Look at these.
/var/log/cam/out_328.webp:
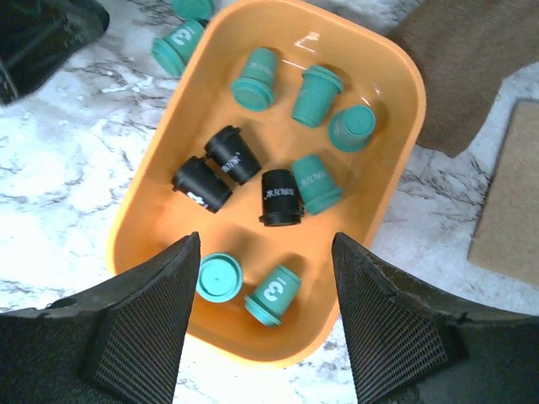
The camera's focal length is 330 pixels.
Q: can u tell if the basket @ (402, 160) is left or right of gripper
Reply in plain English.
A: It's right for the basket @ (402, 160).
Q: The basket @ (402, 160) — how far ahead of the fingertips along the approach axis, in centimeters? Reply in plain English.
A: 8.4 centimeters or so.
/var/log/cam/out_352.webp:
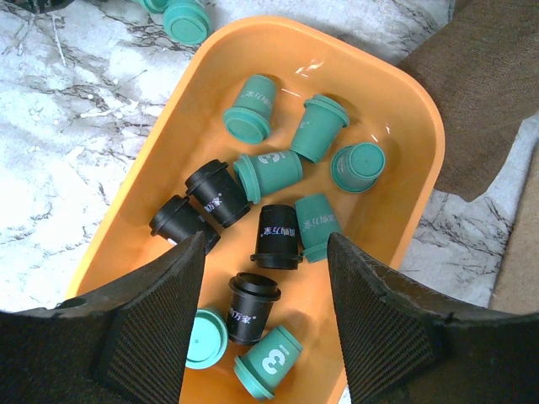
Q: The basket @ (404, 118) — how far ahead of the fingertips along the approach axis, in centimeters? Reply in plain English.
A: Estimated 10.4 centimeters.
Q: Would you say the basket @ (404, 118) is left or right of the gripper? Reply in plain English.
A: Hmm, right.
